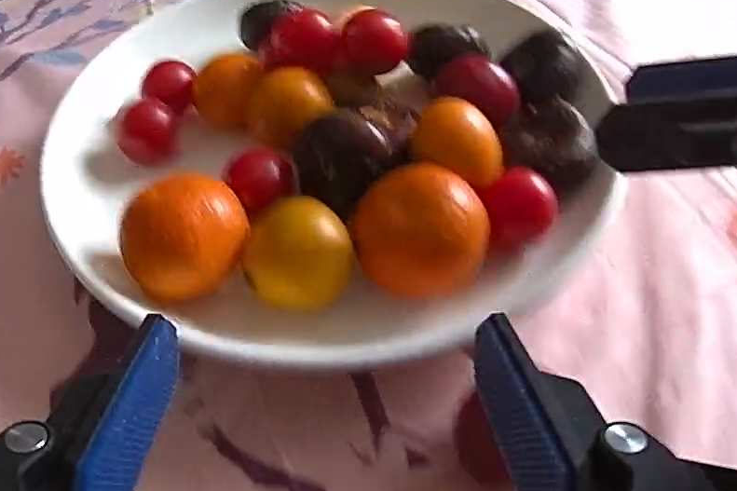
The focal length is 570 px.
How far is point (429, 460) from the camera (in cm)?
16.5
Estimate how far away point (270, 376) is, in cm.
19.0
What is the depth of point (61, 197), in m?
0.214
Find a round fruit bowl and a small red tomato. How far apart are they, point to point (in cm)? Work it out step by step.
Round fruit bowl: pixel (91, 181), depth ≈ 23.5 cm
Small red tomato: pixel (521, 206), depth ≈ 19.6 cm
Difference across the image ≈ 17.1 cm
Depth difference = 23.5 - 19.6 = 3.9 cm
Total distance = √(difference across the image² + depth difference²) = √(17.1² + 3.9²) = 17.5 cm
